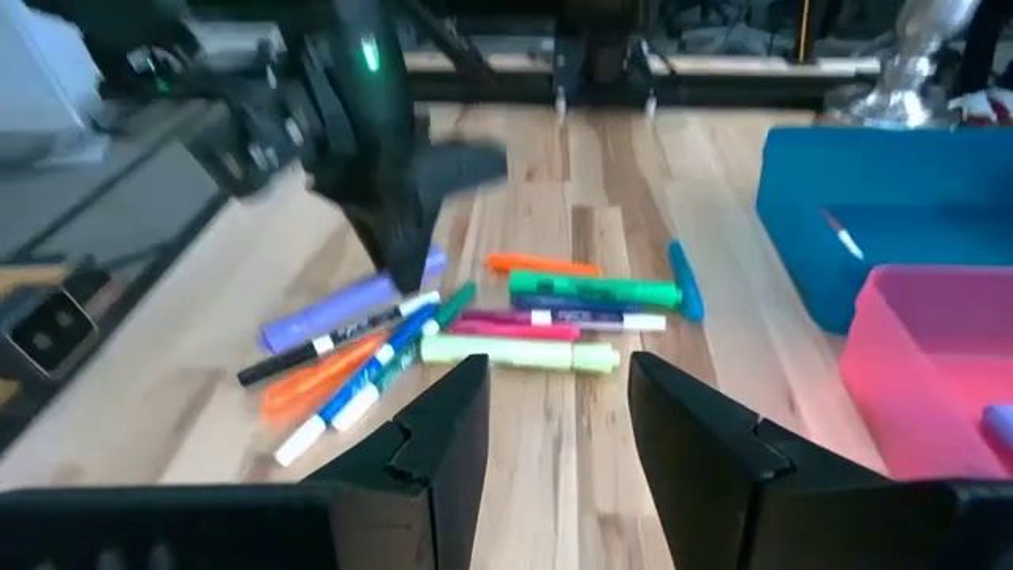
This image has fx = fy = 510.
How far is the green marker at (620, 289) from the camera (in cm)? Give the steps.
True size ≈ 12.1 cm
Edges: (509, 279), (681, 296)
Apparent size = √((681 - 509)² + (296 - 279)²) = 173 px
Depth = focal length · true size / apparent size = 510 · 12.1 / 173 = 35.7 cm
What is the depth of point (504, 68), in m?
0.673
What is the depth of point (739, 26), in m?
3.306
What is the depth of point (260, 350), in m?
0.337
